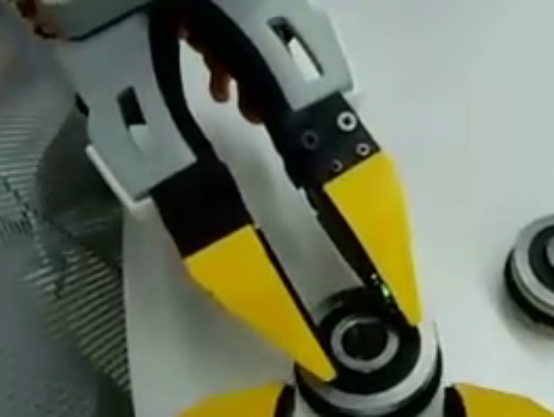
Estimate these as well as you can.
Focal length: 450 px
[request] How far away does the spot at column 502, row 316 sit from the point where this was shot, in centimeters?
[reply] 13.4 cm
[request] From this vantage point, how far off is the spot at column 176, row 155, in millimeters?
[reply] 121 mm
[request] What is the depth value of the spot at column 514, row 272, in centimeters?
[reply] 12.6 cm
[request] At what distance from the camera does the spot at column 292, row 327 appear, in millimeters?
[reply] 113 mm
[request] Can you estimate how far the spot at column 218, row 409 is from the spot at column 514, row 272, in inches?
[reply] 3.8 in
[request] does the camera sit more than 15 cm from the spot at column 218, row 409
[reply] No
